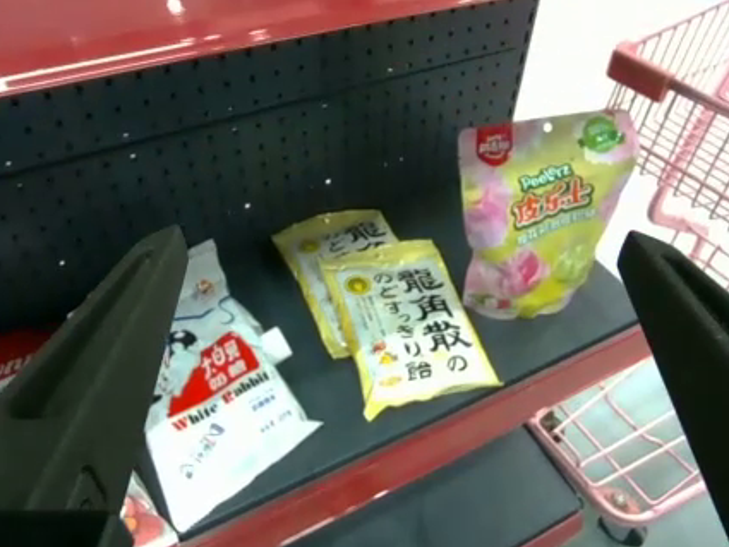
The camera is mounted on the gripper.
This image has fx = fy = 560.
Operator: I need to know which of pixel x=246, y=119 and pixel x=318, y=491 is farther from the camera. Answer in a sentence.
Robot: Between pixel x=318, y=491 and pixel x=246, y=119, the one that lies farther from the camera is pixel x=246, y=119.
Operator: What is the depth value of pixel x=265, y=132? Answer in a sentence.
Robot: Measured from the camera, pixel x=265, y=132 is 56.5 centimeters away.
Operator: closest to cam between pixel x=724, y=499 and pixel x=313, y=427? Answer in a sentence.
Robot: Comparing pixel x=724, y=499 with pixel x=313, y=427, the nearer to the camera is pixel x=724, y=499.
